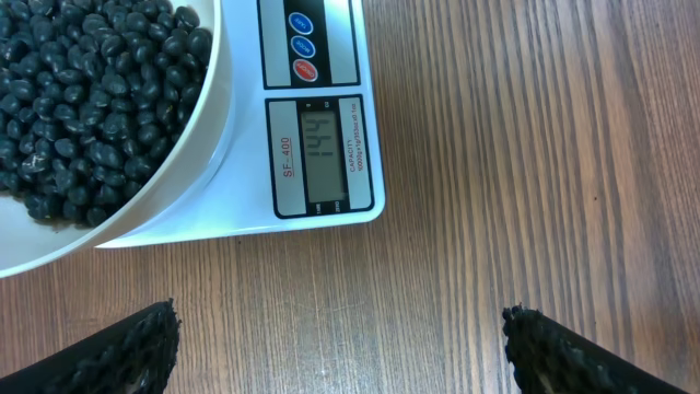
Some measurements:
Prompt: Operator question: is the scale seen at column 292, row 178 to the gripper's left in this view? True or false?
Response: True

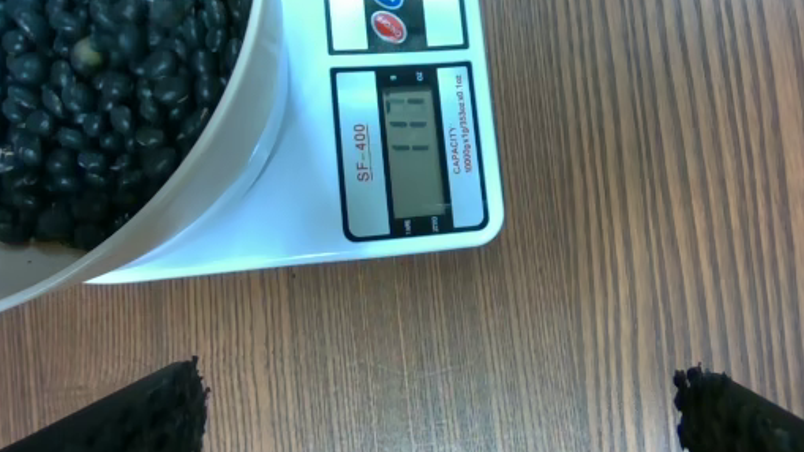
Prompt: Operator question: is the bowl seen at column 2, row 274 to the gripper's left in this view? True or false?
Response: True

